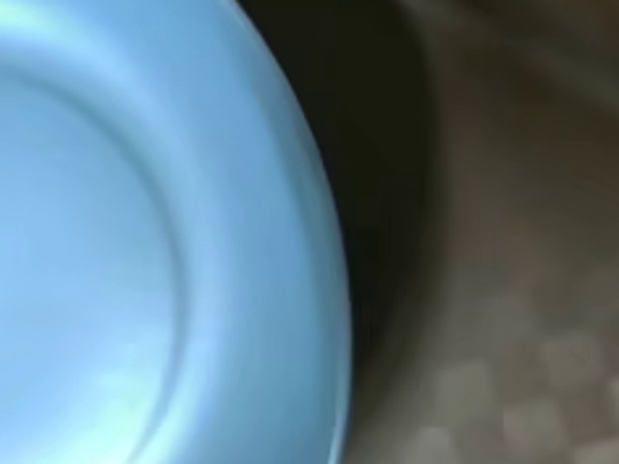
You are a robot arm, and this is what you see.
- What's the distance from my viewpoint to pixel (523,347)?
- Looks like 19.2 centimeters.
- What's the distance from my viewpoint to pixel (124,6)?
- Looks like 18.3 centimeters.
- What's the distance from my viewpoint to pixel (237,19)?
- Looks like 16.4 centimeters.
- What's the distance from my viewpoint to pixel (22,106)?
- Looks like 20.1 centimeters.
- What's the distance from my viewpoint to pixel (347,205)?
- Looks like 19.6 centimeters.
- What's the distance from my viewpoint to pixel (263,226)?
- Looks like 17.8 centimeters.
